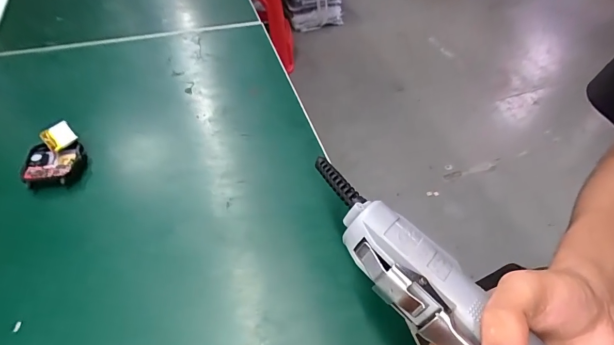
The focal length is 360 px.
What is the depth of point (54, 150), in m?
0.276
